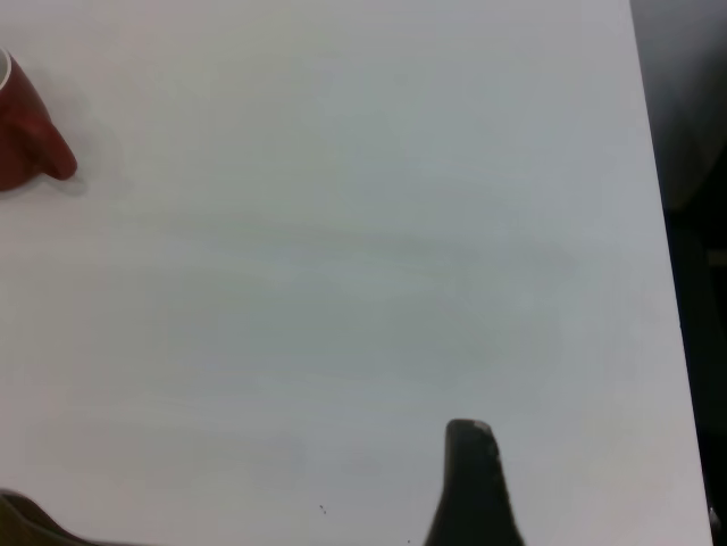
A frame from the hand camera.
Q1. What depth would a depth sensor at the camera report for pixel column 113, row 35? Roughly is fine.
A1. 63 cm from the camera.

Q2. As seen in the photo, which lies farther from the camera: pixel column 473, row 325 or pixel column 571, row 109?
A2. Pixel column 571, row 109 is farther.

Q3. Estimate depth: pixel column 644, row 223. Roughly is fine.
A3. That's 57 cm.

Q4. need distance pixel column 473, row 325 to pixel column 284, row 323
Roughly is fine.
A4. I get 14 cm.

